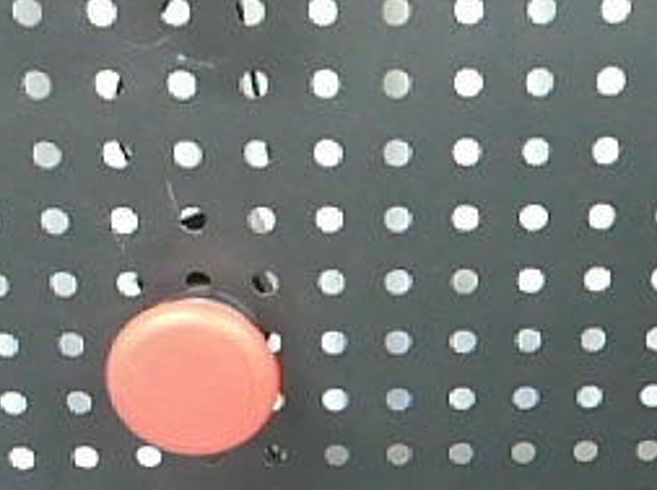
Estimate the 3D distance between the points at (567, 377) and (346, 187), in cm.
7.2
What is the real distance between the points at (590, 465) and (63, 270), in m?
0.138
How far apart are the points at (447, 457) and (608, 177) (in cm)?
8.2
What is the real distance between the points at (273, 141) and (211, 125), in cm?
1.4
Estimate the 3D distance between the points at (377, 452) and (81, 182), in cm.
9.7
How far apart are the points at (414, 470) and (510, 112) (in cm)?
9.5
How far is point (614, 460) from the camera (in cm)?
32.3
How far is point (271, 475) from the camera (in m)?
0.326
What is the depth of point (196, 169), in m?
0.290
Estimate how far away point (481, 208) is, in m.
0.294
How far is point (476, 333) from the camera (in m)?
0.308
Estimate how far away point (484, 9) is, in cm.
27.6
